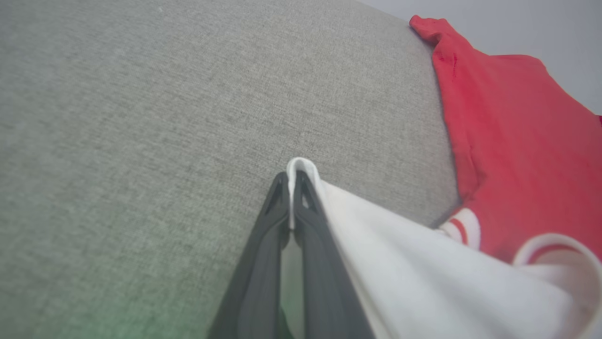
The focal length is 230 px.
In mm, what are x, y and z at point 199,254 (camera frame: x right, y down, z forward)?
(-36, 33, 82)

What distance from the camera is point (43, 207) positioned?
0.076 meters

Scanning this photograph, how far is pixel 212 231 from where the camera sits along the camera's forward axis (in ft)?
0.283

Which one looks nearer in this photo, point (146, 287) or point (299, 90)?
point (146, 287)

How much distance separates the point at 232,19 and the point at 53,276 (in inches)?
6.50

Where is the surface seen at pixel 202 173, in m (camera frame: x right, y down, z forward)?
(-0.040, 0.005, 0.095)

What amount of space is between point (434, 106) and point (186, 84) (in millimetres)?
159

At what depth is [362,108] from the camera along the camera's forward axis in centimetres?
13.8

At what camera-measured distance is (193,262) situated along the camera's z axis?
80 mm

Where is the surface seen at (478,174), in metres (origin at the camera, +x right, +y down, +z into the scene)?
(0.104, 0.008, 0.130)

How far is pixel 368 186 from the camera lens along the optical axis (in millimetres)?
110

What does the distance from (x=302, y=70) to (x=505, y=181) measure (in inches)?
5.46

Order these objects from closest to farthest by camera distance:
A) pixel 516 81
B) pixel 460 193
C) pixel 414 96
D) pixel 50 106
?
1. pixel 50 106
2. pixel 460 193
3. pixel 414 96
4. pixel 516 81

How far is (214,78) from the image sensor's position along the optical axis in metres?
0.123

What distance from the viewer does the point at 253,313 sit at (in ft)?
0.171

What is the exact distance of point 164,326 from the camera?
0.231ft

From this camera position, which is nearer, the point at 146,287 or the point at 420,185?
the point at 146,287

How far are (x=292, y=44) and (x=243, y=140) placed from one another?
0.288 ft

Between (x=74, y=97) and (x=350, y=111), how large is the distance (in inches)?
5.35

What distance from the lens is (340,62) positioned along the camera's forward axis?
0.160 m

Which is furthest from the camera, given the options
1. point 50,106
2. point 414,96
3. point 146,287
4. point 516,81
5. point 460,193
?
point 516,81

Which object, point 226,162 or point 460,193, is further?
point 460,193

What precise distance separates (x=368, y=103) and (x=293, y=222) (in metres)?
0.096
